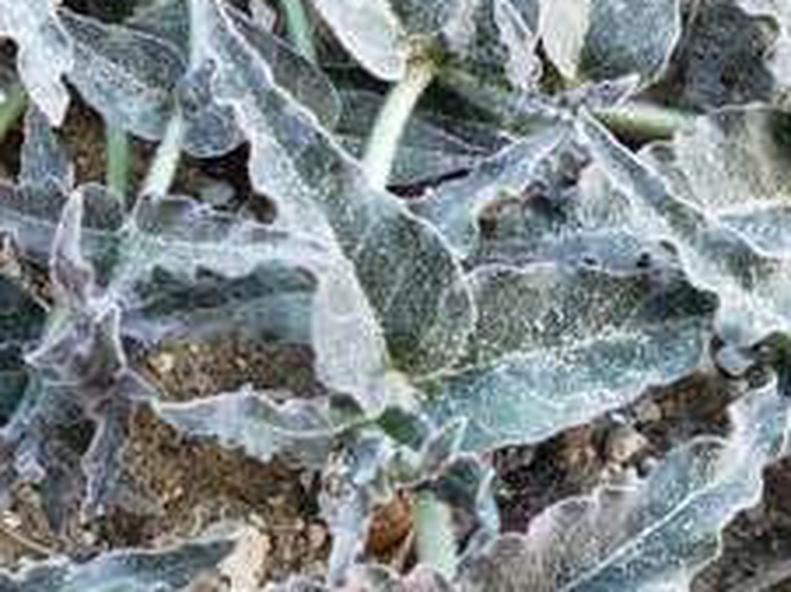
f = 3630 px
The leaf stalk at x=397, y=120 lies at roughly 0.284 meters from the camera.
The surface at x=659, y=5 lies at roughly 0.292 meters from the camera.
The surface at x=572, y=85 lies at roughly 0.295 meters from the camera.
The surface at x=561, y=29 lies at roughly 0.291 meters from the camera.
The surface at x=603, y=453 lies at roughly 0.303 meters from the camera.
